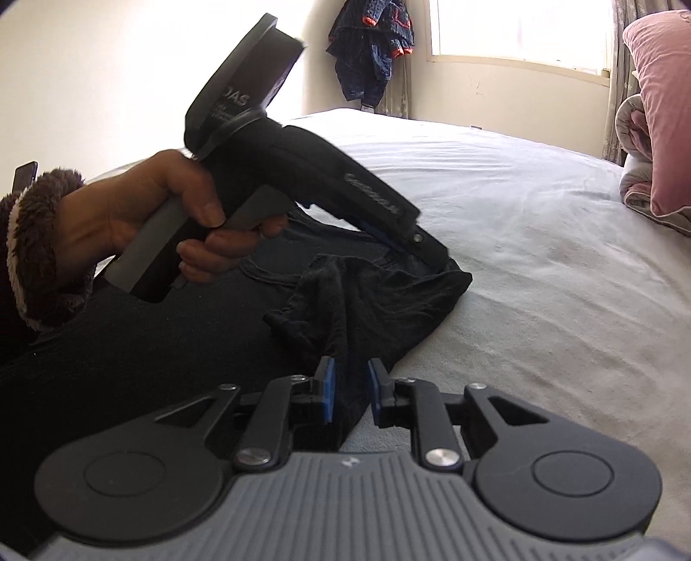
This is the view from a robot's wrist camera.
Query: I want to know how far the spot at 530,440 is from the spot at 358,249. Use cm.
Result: I'd say 29 centimeters.
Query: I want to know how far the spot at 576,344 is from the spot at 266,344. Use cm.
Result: I'd say 24 centimeters.
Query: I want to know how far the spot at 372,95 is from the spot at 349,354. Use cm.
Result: I'd say 244 centimeters.
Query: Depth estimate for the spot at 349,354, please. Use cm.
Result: Depth: 19 centimeters.
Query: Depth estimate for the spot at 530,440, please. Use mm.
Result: I'd say 56 millimeters.
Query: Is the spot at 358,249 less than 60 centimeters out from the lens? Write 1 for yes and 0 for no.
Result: 1
